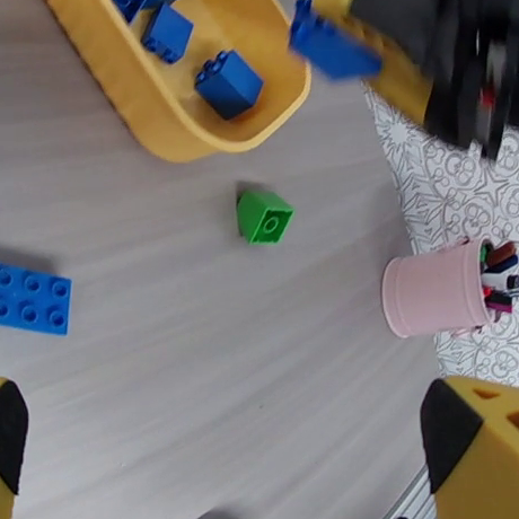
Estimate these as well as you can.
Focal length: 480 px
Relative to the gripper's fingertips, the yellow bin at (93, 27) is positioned 7 centimetres to the left, 5 centimetres up and 23 centimetres forward.
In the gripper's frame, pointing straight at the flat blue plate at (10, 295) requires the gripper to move down.
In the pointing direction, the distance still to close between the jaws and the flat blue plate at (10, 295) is 11 centimetres.
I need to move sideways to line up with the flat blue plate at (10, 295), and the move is 10 centimetres to the left.
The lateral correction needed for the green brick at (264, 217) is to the right.
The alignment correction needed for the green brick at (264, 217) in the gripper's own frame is 4 centimetres to the right and 10 centimetres down.
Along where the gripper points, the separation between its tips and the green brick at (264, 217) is 25 centimetres.
